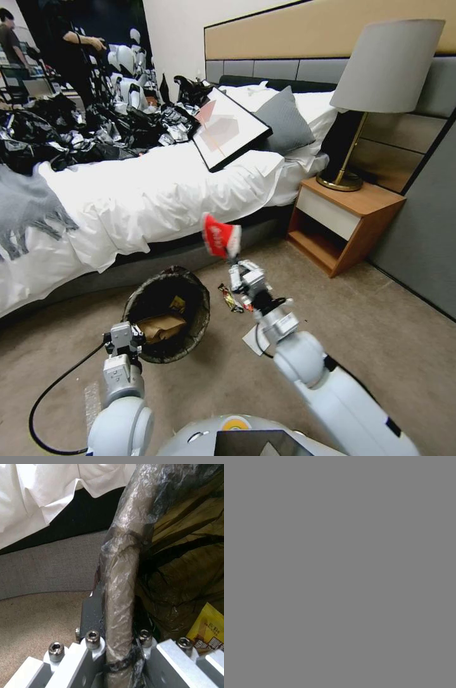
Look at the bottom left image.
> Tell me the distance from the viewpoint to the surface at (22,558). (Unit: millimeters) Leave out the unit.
622
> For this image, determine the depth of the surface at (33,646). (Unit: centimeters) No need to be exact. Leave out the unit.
54
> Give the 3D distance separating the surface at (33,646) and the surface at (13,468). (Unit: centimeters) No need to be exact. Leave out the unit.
36
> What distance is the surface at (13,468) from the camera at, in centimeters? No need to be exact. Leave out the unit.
40
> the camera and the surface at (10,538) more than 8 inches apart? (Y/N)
Y
